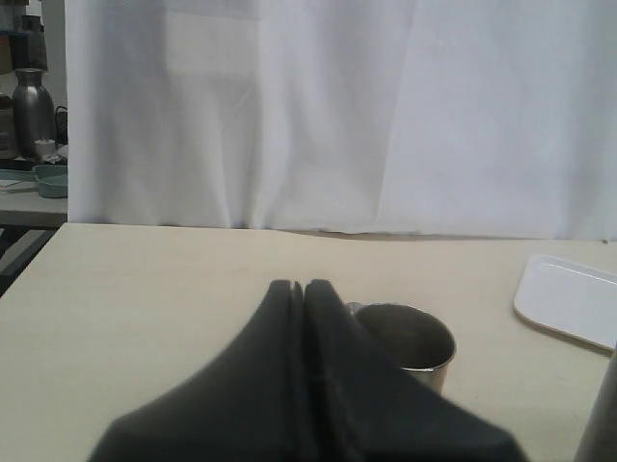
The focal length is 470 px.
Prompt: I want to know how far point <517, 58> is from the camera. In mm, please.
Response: 659 mm.

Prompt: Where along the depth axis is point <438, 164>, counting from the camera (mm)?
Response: 698 mm.

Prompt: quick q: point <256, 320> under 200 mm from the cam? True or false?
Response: True.

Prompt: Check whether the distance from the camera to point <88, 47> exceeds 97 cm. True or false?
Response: False.

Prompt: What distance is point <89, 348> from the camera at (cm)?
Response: 44.9 cm.

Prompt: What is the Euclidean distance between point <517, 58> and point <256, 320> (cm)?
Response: 68.2 cm.

